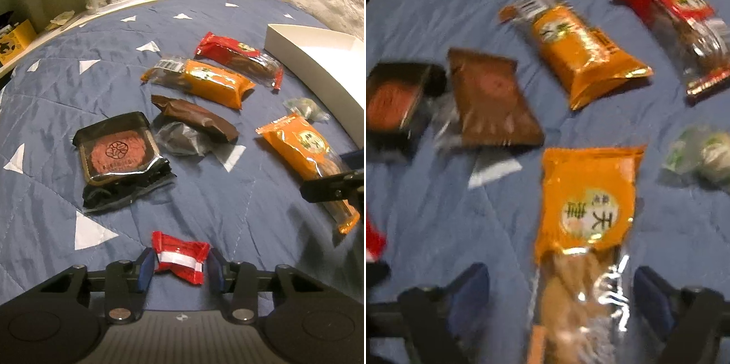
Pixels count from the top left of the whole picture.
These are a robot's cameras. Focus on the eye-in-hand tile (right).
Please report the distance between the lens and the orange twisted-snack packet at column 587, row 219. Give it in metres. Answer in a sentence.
The camera sees the orange twisted-snack packet at column 587, row 219 at a depth of 0.163 metres.

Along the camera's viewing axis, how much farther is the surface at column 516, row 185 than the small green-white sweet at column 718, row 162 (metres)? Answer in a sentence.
Relative to the small green-white sweet at column 718, row 162, the surface at column 516, row 185 is further back by 0.038 metres.

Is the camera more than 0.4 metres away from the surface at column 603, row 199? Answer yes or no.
no

